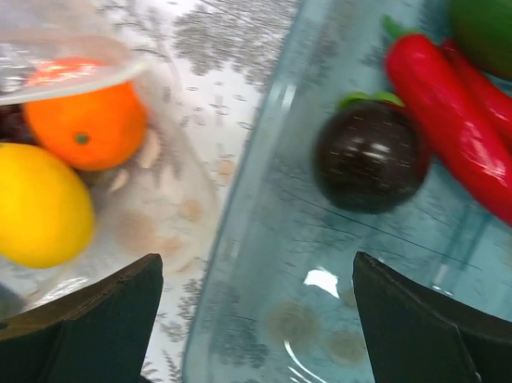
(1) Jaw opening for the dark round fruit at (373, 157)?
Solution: Roughly 5.7 cm
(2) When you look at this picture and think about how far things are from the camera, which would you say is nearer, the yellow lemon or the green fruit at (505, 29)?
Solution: The green fruit
